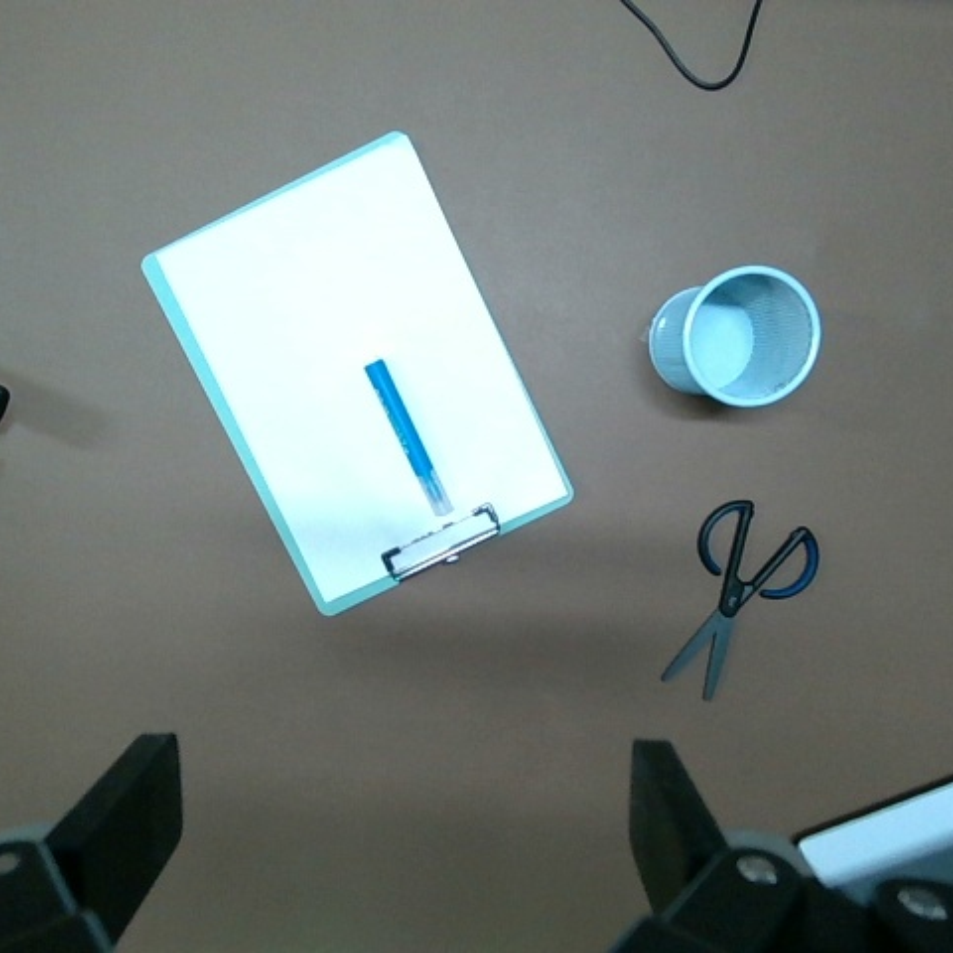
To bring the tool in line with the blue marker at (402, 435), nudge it left.
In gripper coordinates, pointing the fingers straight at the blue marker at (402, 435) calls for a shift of 3.2 centimeters left and 4.4 centimeters up.
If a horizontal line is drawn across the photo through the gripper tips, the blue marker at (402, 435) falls above it.
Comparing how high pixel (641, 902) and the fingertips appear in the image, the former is lower.
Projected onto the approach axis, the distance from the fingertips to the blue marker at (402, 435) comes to 42.8 centimeters.
